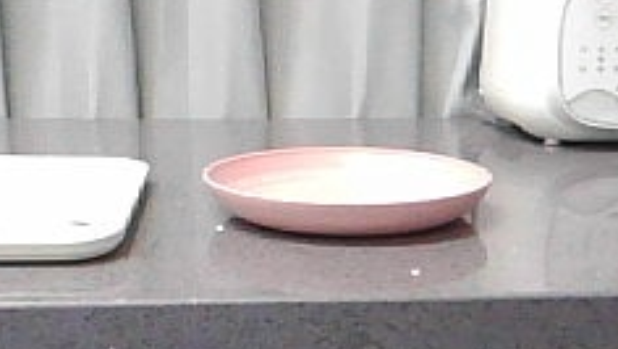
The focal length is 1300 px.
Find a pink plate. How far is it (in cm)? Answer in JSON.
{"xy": [381, 177], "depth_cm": 94.0}
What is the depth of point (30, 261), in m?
0.79
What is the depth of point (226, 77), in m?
1.31
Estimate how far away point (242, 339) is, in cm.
72.2
